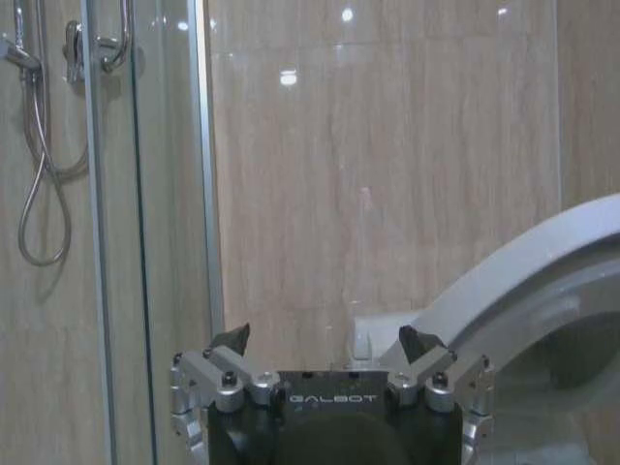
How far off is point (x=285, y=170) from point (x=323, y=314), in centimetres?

33.5

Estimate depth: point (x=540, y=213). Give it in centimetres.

93.0

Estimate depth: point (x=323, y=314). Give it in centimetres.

91.1

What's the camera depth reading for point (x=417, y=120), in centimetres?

95.0

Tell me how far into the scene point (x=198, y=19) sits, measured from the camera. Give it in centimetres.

87.0

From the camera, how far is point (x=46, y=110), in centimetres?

90.6

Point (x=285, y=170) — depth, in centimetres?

92.7

